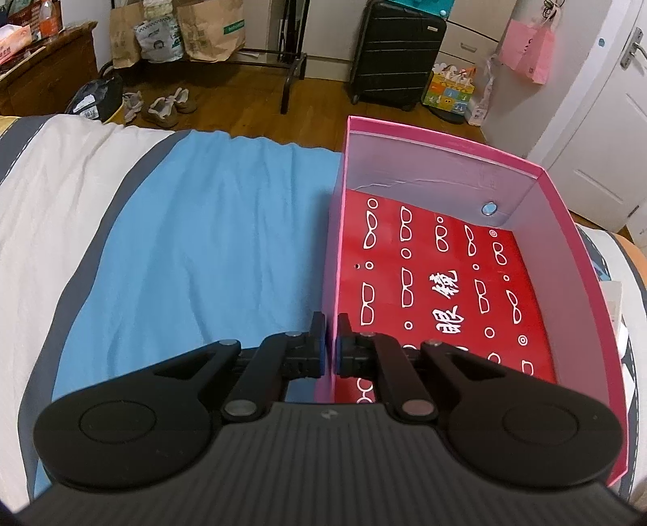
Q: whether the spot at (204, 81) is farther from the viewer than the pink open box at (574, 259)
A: Yep
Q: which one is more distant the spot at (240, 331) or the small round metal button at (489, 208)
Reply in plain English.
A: The small round metal button at (489, 208).
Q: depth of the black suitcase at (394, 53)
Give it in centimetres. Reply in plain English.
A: Looks like 110.1 cm.
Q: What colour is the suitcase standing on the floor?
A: Black
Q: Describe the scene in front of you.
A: Your gripper is over a bed with a blue, white and grey striped cover, at the edge of an open pink box with a red panel decorated with white glasses shapes. Beyond the bed is a wooden floor with a black suitcase, shoes and paper bags. A white door is on the right.
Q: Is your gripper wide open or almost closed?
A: Almost closed
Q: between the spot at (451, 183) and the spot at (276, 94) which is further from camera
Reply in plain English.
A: Looks like the spot at (276, 94).
